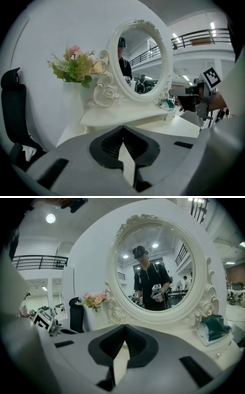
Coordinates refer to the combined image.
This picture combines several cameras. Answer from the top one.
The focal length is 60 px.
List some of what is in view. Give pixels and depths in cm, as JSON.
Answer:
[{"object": "shelf", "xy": [126, 114], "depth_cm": 30.1}]

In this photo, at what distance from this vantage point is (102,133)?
0.07m

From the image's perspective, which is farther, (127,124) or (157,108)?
(157,108)

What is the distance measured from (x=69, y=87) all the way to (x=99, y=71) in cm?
13.4

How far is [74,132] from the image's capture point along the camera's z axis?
0.21 meters

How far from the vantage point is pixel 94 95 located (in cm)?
28.8

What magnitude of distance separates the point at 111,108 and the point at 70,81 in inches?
9.84

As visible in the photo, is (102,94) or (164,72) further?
(164,72)

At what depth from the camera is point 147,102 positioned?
0.44 m

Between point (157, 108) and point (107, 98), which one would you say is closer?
point (107, 98)

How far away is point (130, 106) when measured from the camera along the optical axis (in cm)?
39.0

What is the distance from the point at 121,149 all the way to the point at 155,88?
49.3 cm

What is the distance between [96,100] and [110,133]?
263 millimetres

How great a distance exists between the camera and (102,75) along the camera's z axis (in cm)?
27.7

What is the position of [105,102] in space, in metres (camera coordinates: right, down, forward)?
(-0.094, 0.024, 0.319)

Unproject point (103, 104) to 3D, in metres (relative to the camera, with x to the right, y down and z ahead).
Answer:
(-0.111, 0.040, 0.321)

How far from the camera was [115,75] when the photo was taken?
0.30m

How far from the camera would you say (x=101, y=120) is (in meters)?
0.23
